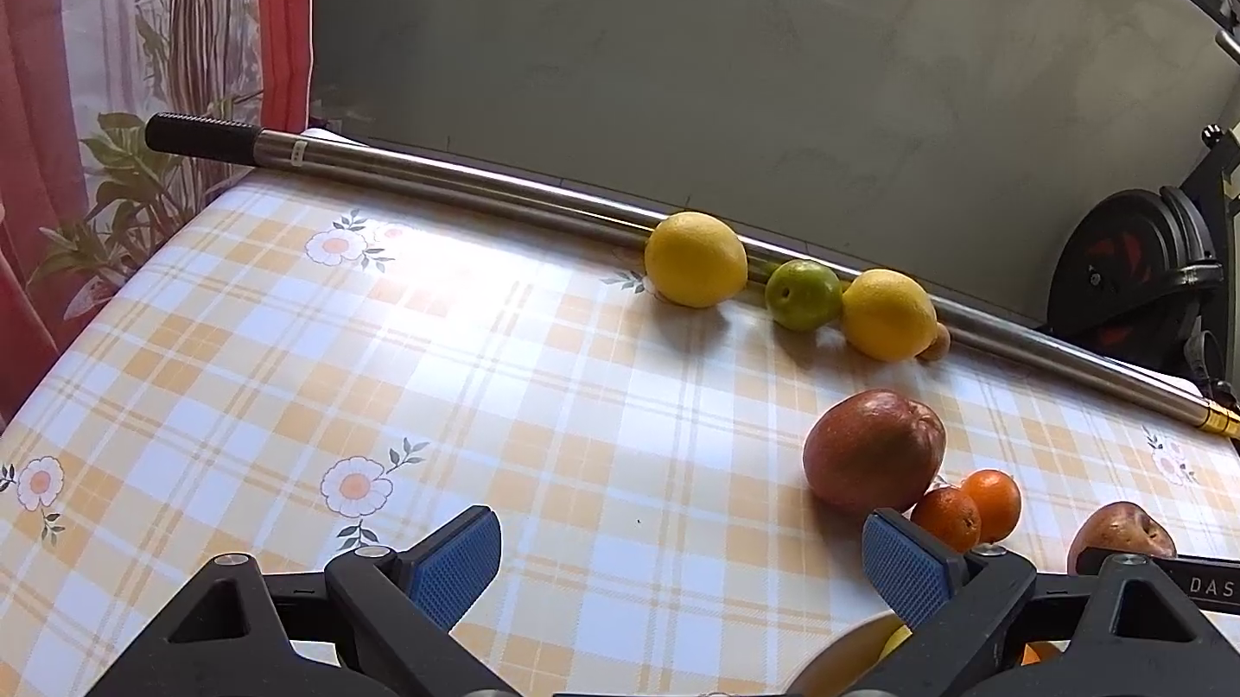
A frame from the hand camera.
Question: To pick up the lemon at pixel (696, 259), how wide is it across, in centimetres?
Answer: 6.2

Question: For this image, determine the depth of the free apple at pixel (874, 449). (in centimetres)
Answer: 27.9

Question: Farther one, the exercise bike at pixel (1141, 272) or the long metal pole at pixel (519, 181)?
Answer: exercise bike

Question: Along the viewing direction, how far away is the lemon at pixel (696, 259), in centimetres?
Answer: 36.9

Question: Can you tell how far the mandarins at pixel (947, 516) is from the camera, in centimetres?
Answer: 28.3

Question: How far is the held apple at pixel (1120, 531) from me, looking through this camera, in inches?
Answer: 9.6

